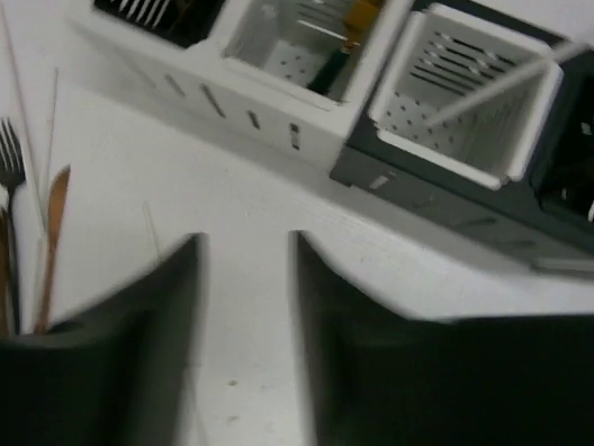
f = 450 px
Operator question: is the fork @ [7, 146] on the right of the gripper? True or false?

false

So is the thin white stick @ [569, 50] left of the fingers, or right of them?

right

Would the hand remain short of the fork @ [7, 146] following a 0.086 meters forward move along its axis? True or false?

true

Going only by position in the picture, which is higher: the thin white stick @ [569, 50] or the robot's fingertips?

the thin white stick @ [569, 50]

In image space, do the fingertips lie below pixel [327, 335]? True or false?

false

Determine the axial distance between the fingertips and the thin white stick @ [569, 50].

11.8 centimeters

